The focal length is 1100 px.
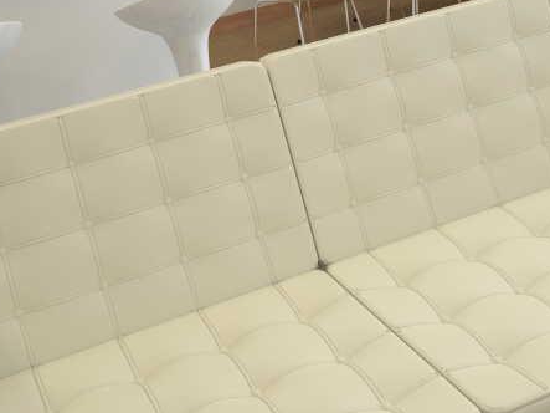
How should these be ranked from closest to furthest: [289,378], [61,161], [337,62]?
[289,378] < [61,161] < [337,62]

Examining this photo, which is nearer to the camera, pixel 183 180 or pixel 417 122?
pixel 183 180

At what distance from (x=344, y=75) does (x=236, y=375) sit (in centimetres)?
76

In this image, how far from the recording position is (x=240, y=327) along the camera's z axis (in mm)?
2398

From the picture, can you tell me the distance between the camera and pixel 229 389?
2.19 metres

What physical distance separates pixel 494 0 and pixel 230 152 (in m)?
0.79

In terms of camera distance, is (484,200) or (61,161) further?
(484,200)

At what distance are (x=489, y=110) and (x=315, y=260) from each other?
0.58 meters

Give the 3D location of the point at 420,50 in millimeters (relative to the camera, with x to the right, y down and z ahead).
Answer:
(354, -377, 2643)

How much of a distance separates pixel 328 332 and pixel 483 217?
1.90ft

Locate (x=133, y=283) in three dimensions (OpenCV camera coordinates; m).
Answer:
(-0.30, 0.16, 2.45)

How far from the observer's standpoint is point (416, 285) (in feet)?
7.98

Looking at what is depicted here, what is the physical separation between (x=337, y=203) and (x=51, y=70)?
61.3 inches

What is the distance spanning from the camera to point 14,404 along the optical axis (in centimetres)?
228

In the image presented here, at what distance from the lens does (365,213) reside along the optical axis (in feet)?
8.57

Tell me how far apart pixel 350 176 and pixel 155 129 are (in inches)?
18.6

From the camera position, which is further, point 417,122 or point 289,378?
point 417,122

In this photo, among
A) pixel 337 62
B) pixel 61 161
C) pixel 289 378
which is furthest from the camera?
pixel 337 62

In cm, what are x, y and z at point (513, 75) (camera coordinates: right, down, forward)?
(60, -33, 272)

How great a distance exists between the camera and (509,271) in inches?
94.9

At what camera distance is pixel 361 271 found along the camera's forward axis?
8.28ft

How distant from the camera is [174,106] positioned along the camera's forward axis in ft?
8.09

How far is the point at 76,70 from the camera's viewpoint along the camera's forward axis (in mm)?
3804
